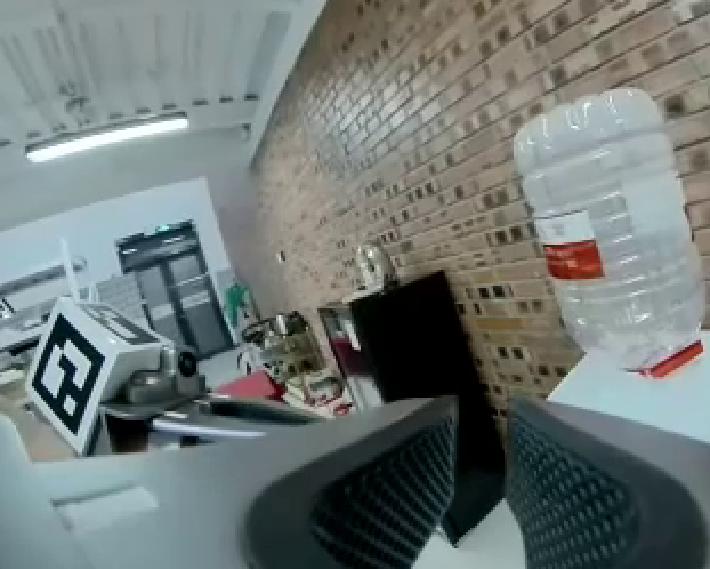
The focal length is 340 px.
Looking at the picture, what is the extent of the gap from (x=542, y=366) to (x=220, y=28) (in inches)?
106.83

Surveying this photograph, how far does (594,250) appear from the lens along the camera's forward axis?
0.373 meters

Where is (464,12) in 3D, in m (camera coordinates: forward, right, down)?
(0.789, 0.264, -0.793)

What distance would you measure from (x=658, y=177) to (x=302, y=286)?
304.7cm

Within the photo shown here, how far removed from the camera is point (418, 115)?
3.678 ft

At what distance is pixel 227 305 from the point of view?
6.289 meters

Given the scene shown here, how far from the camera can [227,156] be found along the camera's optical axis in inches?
138.49

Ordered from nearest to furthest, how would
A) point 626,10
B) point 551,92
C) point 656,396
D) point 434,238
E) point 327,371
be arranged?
point 656,396, point 626,10, point 551,92, point 434,238, point 327,371

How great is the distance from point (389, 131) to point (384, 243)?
53.6cm

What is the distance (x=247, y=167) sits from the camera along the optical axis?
3.730 m

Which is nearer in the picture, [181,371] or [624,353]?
[181,371]

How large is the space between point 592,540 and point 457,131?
3.633 feet

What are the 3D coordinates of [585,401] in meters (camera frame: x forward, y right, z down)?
(0.468, 0.355, 0.206)

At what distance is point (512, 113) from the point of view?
781mm

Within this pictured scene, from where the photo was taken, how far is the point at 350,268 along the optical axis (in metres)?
2.111

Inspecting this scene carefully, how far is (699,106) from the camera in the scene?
0.373 metres

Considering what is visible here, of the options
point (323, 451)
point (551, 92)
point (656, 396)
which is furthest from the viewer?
point (551, 92)

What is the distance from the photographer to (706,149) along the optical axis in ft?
1.287

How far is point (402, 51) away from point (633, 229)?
109.4 centimetres

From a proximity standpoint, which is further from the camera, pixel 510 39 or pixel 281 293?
pixel 281 293

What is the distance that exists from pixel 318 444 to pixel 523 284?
3.347ft

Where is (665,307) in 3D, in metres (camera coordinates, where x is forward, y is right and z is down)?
(0.337, 0.402, 0.047)

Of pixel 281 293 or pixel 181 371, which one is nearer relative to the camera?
pixel 181 371
